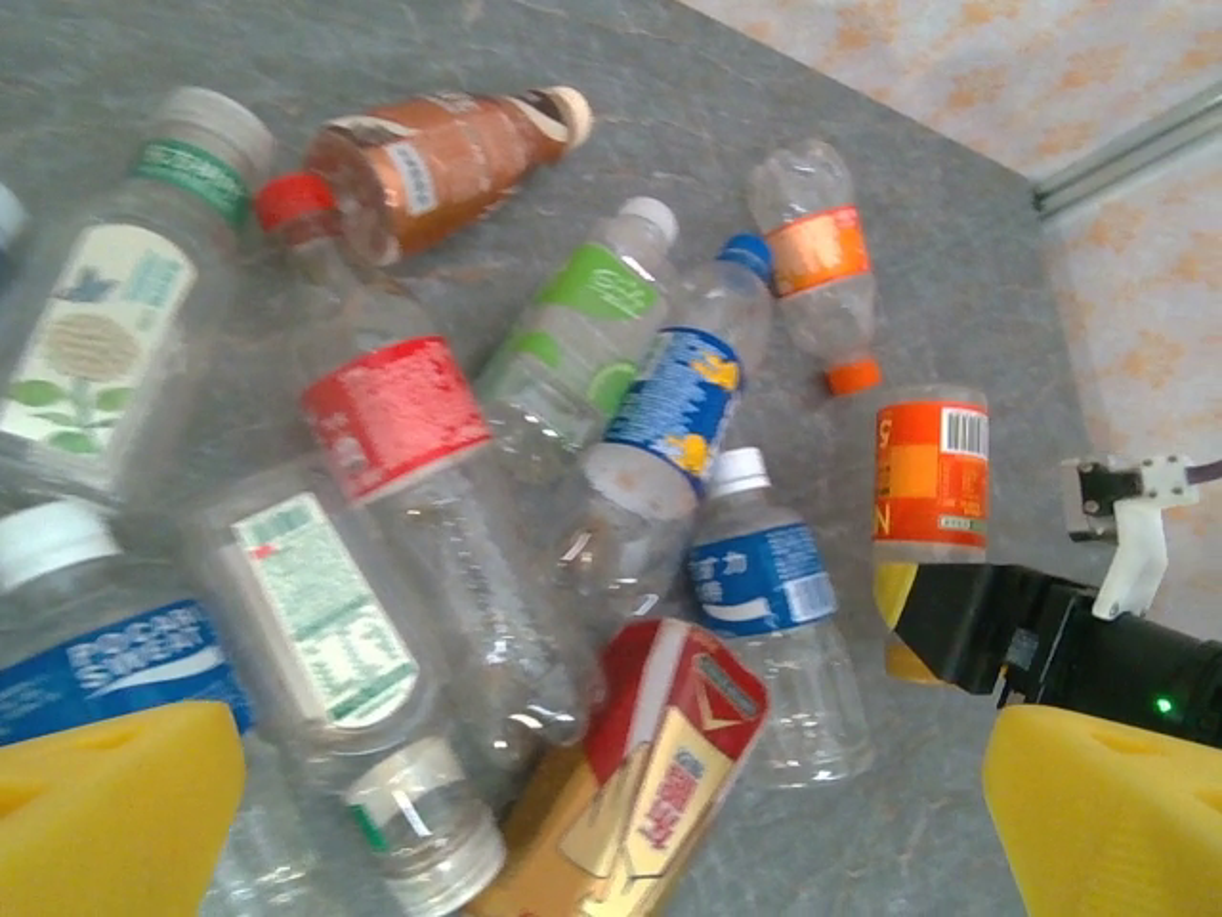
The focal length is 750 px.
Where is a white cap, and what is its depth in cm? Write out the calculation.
Location: (52, 535)
Opposite edges: (38, 507), (59, 568)
Apparent size = sqrt((59 - 38)^2 + (568 - 507)^2) = 65 px
Actual size: about 1.9 cm
Depth = focal length * actual size / apparent size = 750 * 1.9 / 65 = 21.9 cm
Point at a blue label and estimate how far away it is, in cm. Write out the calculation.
Location: (760, 583)
Opposite edges: (700, 597), (824, 567)
Apparent size = sqrt((824 - 700)^2 + (597 - 567)^2) = 128 px
Actual size: about 6.1 cm
Depth = focal length * actual size / apparent size = 750 * 6.1 / 128 = 35.7 cm
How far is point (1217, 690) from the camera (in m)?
0.279
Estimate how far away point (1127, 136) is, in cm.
71.5
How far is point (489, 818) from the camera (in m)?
0.278
